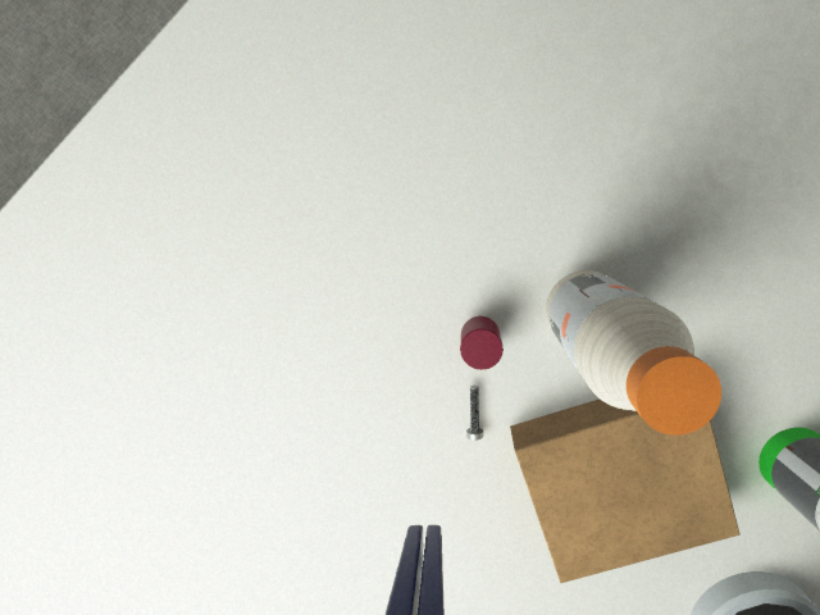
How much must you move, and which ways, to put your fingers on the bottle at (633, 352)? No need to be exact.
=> right by 3 in, up by 1 in, forward by 3 in
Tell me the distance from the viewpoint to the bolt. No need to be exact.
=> about 13 in
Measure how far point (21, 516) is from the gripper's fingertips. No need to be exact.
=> about 16 in
